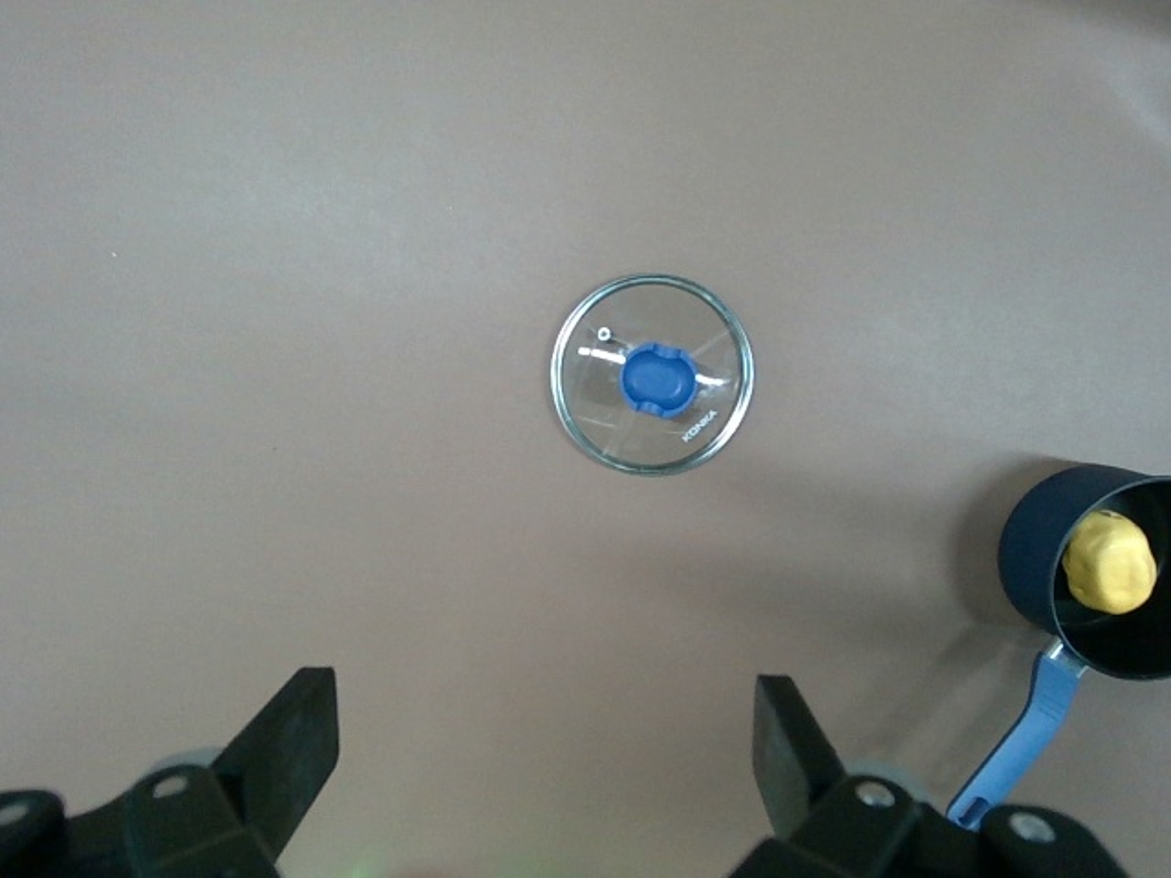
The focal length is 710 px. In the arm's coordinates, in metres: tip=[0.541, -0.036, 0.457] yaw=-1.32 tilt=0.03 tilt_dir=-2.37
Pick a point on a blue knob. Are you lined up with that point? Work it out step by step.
Blue knob: at (655, 379)
Going straight down, the gripper lands at: (572, 457)
Gap right in the picture ≈ 0.068 m
Gap up in the picture ≈ 0.068 m
Picture right, in the arm's axes = (cos(yaw), sin(yaw)) = (cos(-1.32), sin(-1.32)) = (0.248, -0.969)
Picture up, in the arm's axes = (-sin(yaw), cos(yaw)) = (0.969, 0.248)
Move = gap right × picture right + gap up × picture up = 0.068 × (0.248, -0.969) + 0.068 × (0.969, 0.248) = (0.083, -0.049) m
Goal = tip + move = (0.541, -0.036) + (0.083, -0.049) = (0.624, -0.085) m
Distance to move = √(0.083² + (-0.049)²) = 0.096 m
Lined up (within 0.02 m)? 0.096 ≥ 0.02, so no
